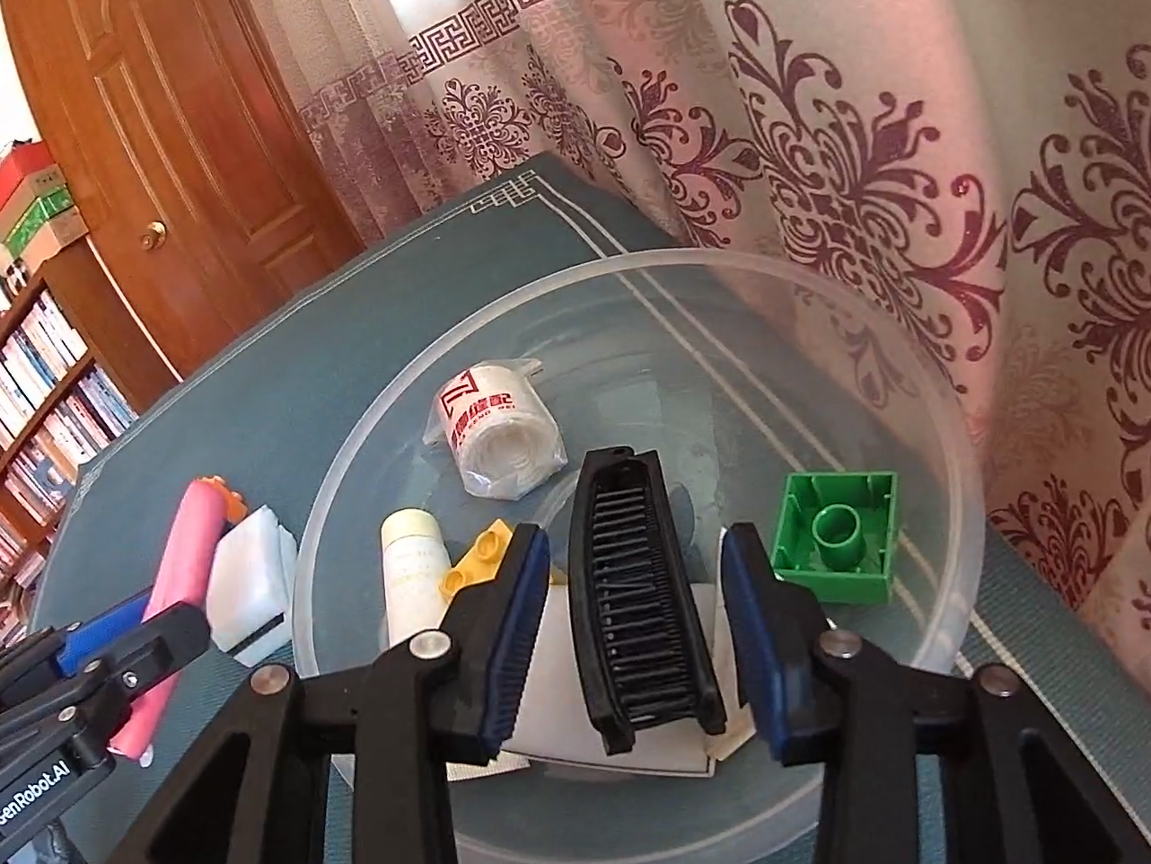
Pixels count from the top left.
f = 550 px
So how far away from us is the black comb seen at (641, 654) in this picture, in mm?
100

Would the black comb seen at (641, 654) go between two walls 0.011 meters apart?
No.

